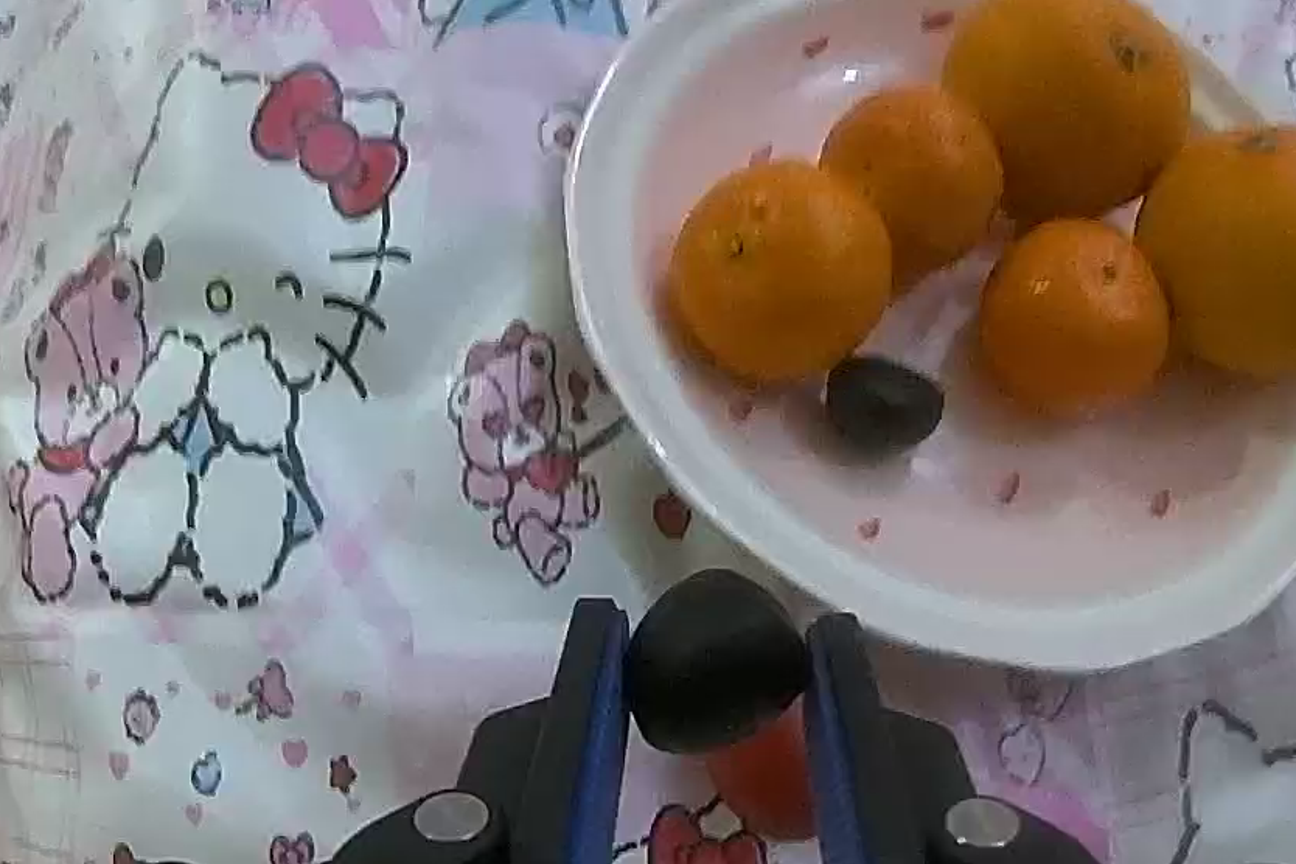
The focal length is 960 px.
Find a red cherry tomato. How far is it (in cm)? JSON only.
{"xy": [766, 769], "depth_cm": 16.0}
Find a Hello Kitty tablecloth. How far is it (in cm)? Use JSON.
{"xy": [209, 271], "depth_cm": 19.5}
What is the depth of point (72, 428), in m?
0.184
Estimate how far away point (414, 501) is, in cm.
18.8
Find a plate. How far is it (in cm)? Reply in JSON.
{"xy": [1111, 599], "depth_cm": 17.7}
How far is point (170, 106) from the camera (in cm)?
20.6
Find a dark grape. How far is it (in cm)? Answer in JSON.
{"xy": [715, 678], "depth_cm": 11.2}
